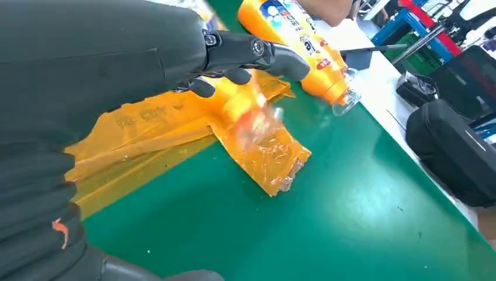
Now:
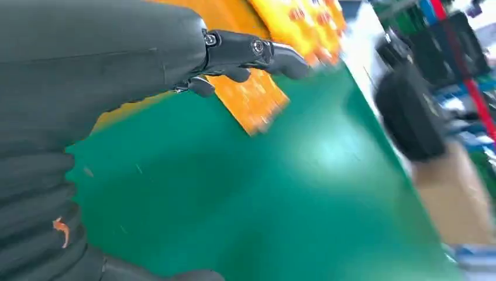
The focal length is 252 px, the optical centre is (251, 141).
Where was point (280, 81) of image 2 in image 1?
[299, 135]
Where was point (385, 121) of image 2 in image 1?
[425, 163]
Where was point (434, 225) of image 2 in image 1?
out of view
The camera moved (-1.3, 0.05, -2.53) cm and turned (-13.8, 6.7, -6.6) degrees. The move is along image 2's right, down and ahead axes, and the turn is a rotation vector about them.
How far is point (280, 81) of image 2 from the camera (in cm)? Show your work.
In image 1: (299, 135)
Lens distortion: small
Corrected for the turn = (299, 135) rotated by (13.8, -6.7, 6.6) degrees = (274, 77)
Disparity in x = 274 - 280 = -6 px, too small to triangulate
Depth by eye ≈ 44.3 cm
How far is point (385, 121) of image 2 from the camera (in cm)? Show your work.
In image 1: (425, 163)
Lens distortion: small
Corrected for the turn = (425, 163) rotated by (13.8, -6.7, 6.6) degrees = (384, 120)
Disparity in x = 384 - 385 = -1 px, too small to triangulate
Depth by eye ≈ 70.4 cm
